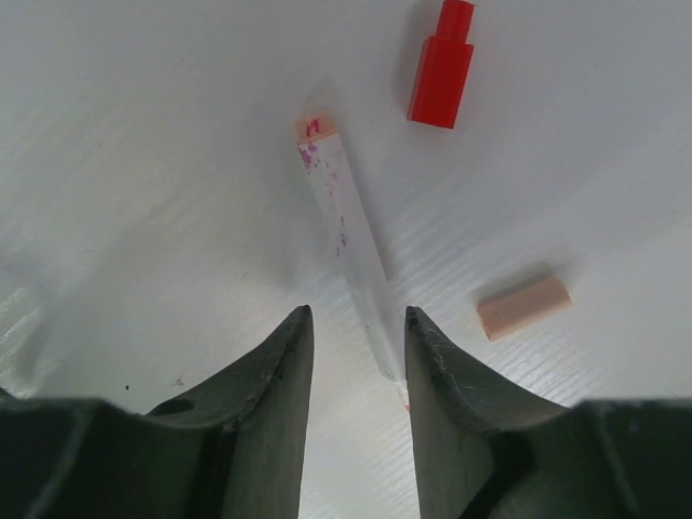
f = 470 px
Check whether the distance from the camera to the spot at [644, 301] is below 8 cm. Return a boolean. false
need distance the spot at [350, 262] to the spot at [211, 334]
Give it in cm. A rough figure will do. Close to 6 cm.
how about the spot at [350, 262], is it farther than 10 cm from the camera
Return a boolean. true
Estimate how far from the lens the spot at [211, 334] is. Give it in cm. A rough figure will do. Depth: 16 cm.
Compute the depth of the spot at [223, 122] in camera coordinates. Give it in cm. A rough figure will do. The camera is 14 cm from the spot at [223, 122].
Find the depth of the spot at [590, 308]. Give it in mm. The camera is 164 mm from the spot at [590, 308].
